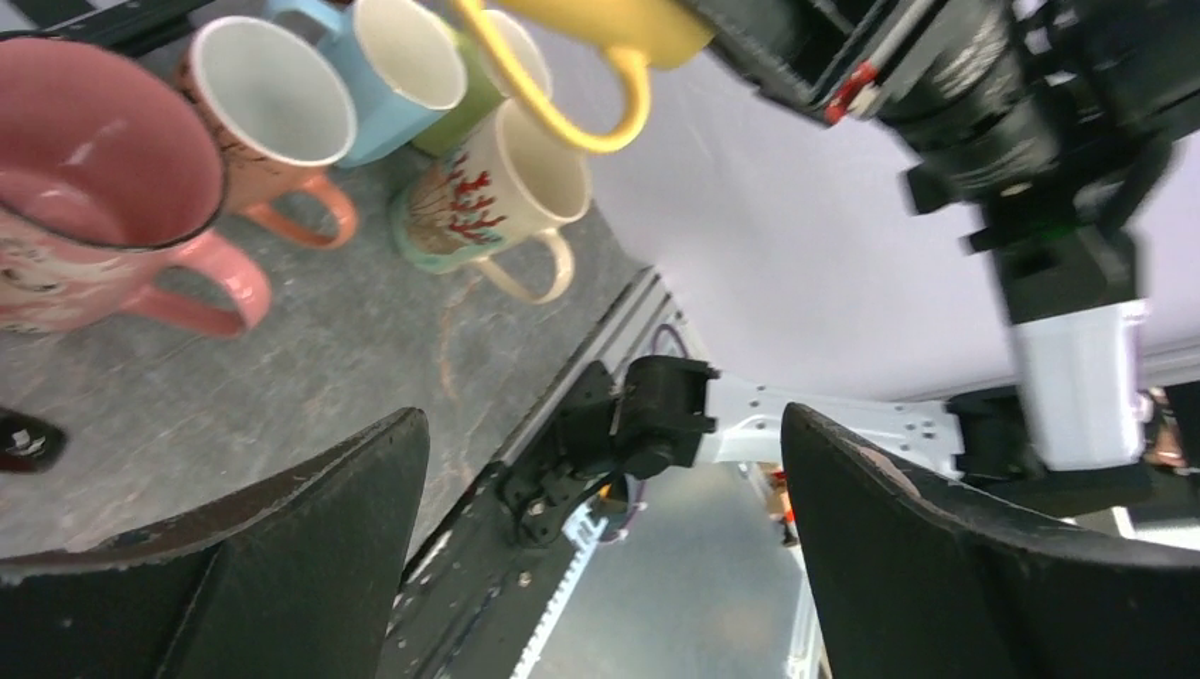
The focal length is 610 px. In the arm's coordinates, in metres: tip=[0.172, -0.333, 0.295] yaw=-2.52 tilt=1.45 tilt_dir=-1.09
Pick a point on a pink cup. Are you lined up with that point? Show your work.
Pink cup: at (111, 154)
Spot straight below the gripper: (174, 552)
Gap right in the picture ~ -0.097 m
Gap up in the picture ~ 0.153 m
Picture right, in the arm's axes = (cos(yaw), sin(yaw)) = (cos(-2.52), sin(-2.52)) = (-0.813, -0.582)
Picture up, in the arm's axes = (-sin(yaw), cos(yaw)) = (0.582, -0.813)
Move = gap right * picture right + gap up * picture up = -0.097 * (-0.813, -0.582) + 0.153 * (0.582, -0.813) = (0.168, -0.068) m
New position = tip + move = (0.172, -0.333) + (0.168, -0.068) = (0.340, -0.401) m
Distance to move = sqrt(0.168**2 + (-0.068)**2) = 0.181 m
Lined up (within 0.02 m)? 0.181 >= 0.02, so no
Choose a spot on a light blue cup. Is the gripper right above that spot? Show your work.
Light blue cup: at (389, 48)
Spot straight below the gripper: (174, 552)
Gap right in the picture ~ 0.004 m
Gap up in the picture ~ 0.320 m
Picture right, in the arm's axes = (cos(yaw), sin(yaw)) = (cos(-2.52), sin(-2.52)) = (-0.813, -0.582)
Picture up, in the arm's axes = (-sin(yaw), cos(yaw)) = (0.582, -0.813)
Move = gap right * picture right + gap up * picture up = 0.004 * (-0.813, -0.582) + 0.320 * (0.582, -0.813) = (0.183, -0.262) m
New position = tip + move = (0.172, -0.333) + (0.183, -0.262) = (0.355, -0.595) m
Distance to move = sqrt(0.183**2 + (-0.262)**2) = 0.320 m
Lined up (within 0.02 m)? 0.320 >= 0.02, so no
